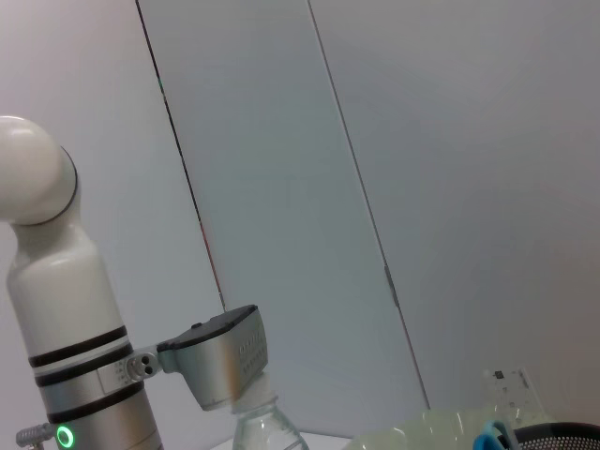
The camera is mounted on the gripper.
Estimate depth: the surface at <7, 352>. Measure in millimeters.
759 millimeters.

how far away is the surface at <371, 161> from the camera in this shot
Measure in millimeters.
619 millimeters.

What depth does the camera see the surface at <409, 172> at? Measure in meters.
0.582 meters.

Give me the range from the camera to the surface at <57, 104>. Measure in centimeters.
85.0 centimeters.

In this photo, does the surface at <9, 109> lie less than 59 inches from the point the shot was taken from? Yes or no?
Yes.

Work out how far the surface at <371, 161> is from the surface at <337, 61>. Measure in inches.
4.6 inches.

